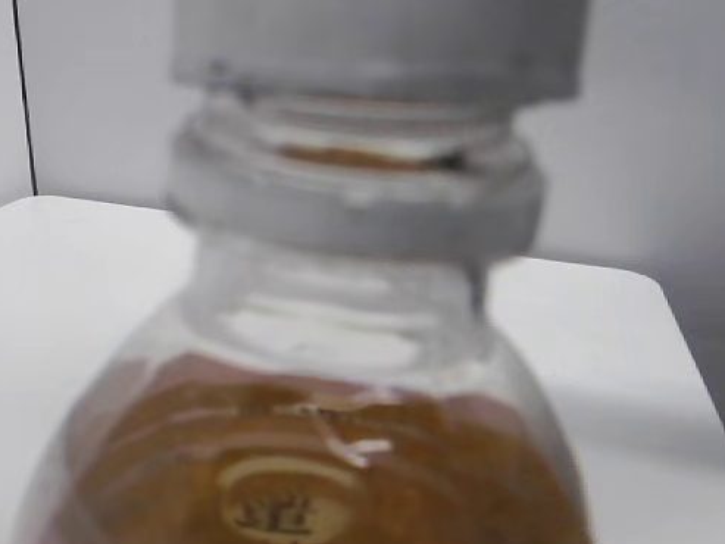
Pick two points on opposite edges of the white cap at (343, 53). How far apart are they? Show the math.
Physical span ≈ 33.1 cm
Opposite edges: (172, 53), (581, 53)
Span in the image = 581 − 172 = 409 px
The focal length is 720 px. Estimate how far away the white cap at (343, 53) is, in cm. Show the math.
Depth = focal length × physical span ÷ span in the image = 720 × 33.1 ÷ 409 = 58.3 cm
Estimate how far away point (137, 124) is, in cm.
66.7
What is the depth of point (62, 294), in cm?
51.2
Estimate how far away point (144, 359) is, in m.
0.423
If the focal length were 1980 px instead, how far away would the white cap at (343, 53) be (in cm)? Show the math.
Depth = focal length × physical span ÷ span in the image = 1980 × 33.1 ÷ 409 = 160.2 cm
